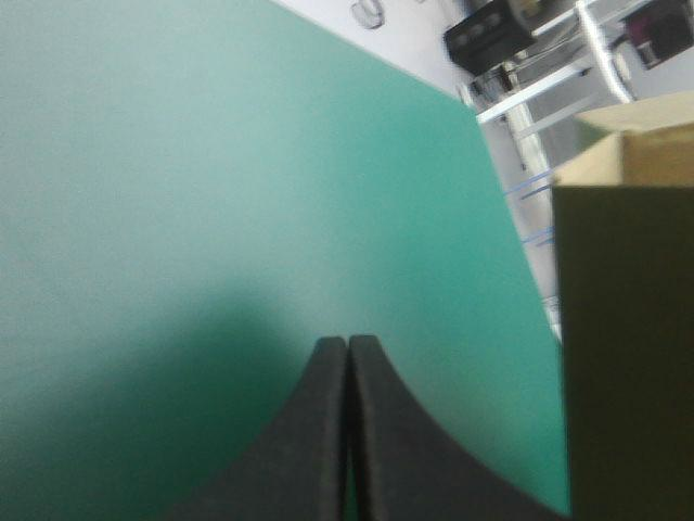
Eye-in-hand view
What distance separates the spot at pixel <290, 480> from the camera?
0.07 m

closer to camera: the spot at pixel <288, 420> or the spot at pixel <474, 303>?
the spot at pixel <288, 420>

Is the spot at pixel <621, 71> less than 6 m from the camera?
yes

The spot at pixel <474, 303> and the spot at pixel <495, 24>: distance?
2.92 m

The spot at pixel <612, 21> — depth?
3.20 m

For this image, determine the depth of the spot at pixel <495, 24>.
3.13 m

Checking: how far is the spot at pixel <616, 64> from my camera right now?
3.28 m

